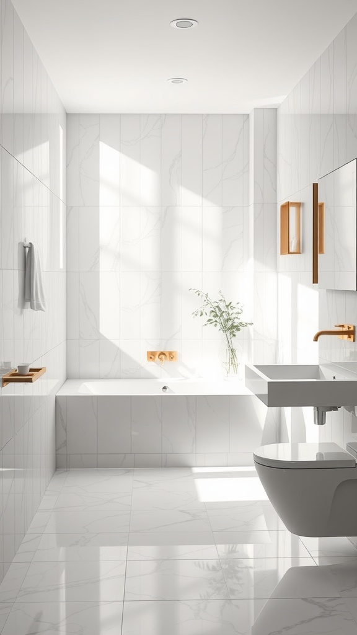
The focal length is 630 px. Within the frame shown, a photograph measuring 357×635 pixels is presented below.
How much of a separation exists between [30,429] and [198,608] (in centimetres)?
144

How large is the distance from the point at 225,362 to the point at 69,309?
1.40m

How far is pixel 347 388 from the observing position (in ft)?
9.66

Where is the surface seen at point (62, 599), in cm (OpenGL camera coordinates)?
(-49, -120, -267)

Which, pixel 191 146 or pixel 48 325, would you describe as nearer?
pixel 48 325

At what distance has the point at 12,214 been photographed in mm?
3092

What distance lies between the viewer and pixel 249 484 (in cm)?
430

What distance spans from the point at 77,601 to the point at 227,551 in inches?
34.1

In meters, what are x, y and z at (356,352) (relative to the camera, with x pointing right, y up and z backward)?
(0.93, -0.18, -3.26)

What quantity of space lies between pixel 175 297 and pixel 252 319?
0.68 metres

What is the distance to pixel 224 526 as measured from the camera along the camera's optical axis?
3.53 m

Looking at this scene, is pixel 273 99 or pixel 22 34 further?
pixel 273 99

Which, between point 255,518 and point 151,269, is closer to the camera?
point 255,518

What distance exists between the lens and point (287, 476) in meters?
2.95

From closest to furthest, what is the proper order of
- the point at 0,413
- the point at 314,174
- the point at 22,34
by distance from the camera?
the point at 0,413 < the point at 22,34 < the point at 314,174

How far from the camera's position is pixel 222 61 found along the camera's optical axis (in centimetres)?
398

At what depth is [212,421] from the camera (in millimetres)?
4660

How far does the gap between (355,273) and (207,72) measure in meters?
1.86

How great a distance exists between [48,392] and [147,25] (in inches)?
92.9

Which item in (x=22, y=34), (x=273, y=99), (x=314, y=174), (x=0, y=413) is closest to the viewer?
(x=0, y=413)

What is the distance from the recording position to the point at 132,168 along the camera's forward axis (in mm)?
5320

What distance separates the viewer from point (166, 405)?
4.62 metres

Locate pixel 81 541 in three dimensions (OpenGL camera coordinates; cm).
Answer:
(-51, -118, -332)
